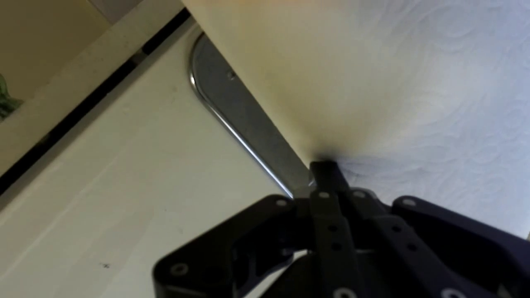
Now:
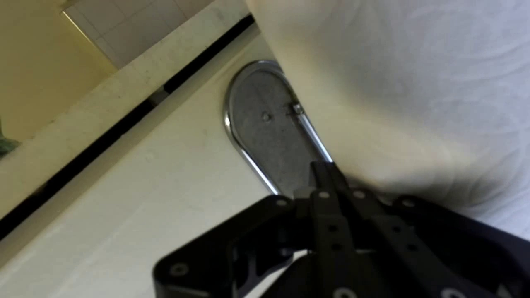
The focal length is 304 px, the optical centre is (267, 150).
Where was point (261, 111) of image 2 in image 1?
[225, 70]
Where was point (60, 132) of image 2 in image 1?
[55, 92]
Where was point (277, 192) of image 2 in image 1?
[243, 140]
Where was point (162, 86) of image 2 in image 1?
[140, 48]
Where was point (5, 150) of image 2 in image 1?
[12, 108]
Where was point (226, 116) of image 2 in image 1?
[192, 75]
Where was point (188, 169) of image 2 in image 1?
[160, 120]
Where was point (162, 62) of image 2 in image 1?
[139, 27]
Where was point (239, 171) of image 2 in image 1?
[207, 122]
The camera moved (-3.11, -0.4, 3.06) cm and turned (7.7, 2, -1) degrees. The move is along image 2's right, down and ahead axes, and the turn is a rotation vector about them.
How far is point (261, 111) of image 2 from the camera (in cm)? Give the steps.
Match in image 1: (225, 70)
Lens distortion: small
Without the rotation = (225, 70) rotated by (-7.7, -2, 1) degrees = (216, 111)
Disparity in x = 216 - 261 = -45 px
Pixels from centre = 216 - 267 = -51 px
Depth = (focal length × move right - pixels from centre × move ahead) / disparity = (304 × (-3.11) - (-51) × 3.06) / (-45) = (-945.44 - (-156.06)) / (-45) = -789.38 / (-45) = 17.5 cm
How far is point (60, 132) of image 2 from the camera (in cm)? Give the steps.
Match in image 1: (55, 92)
Lens distortion: small
Without the rotation = (55, 92) rotated by (-7.7, -2, 1) degrees = (43, 129)
Disparity in x = 43 - 60 = -17 px
Pixels from centre = 43 - 267 = -224 px
Depth = (focal length × move right - pixels from centre × move ahead) / disparity = (304 × (-3.11) - (-224) × 3.06) / (-17) = (-945.44 - (-685.44)) / (-17) = -260 / (-17) = 15.3 cm
